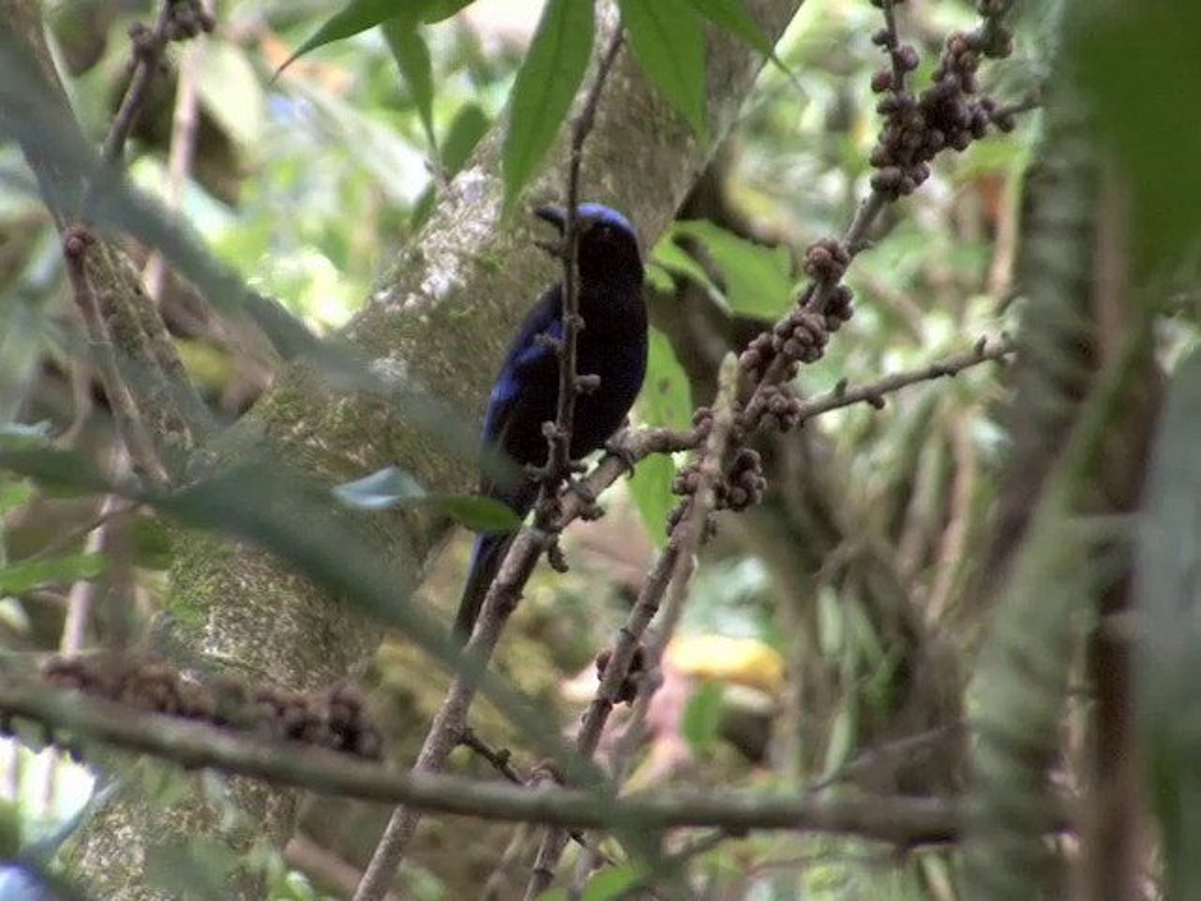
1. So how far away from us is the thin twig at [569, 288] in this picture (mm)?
1219 mm
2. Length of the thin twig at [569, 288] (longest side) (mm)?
231 mm
